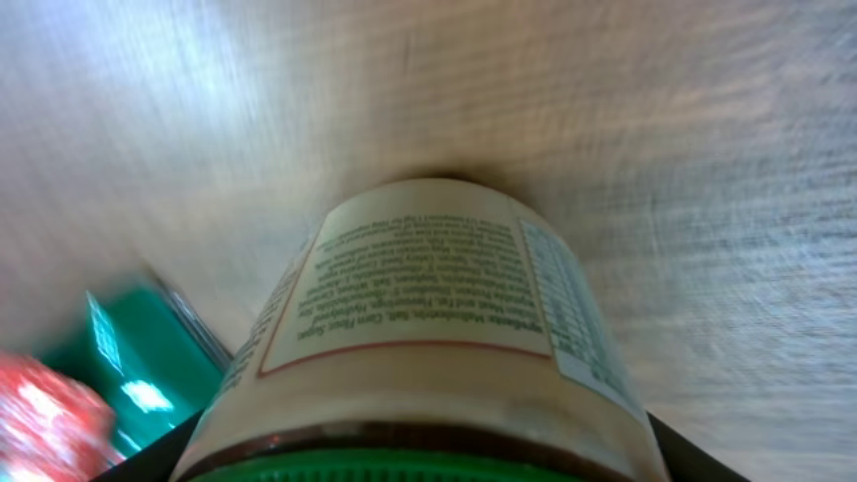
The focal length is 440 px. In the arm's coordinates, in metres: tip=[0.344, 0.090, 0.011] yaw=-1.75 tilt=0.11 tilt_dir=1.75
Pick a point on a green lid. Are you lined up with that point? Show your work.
Green lid: at (364, 463)
Where the gripper would land: (433, 333)
Offset right in the picture ~ -0.003 m
Offset up in the picture ~ 0.028 m, after correcting for the viewing angle (in raw pixels, the point is below the landing spot)
Picture right, in the arm's axes = (cos(yaw), sin(yaw)) = (cos(-1.75), sin(-1.75)) = (-0.178, -0.984)
Picture up, in the arm's axes = (-sin(yaw), cos(yaw)) = (0.984, -0.178)
Move = offset right * picture right + offset up * picture up = -0.003 * (-0.178, -0.984) + 0.028 * (0.984, -0.178) = (0.028, -0.002) m
New position = tip + move = (0.344, 0.090) + (0.028, -0.002) = (0.372, 0.088) m
Distance to move = sqrt(0.028**2 + (-0.002)**2) = 0.028 m
Lined up (within 0.02 m)? 0.028 >= 0.02, so no
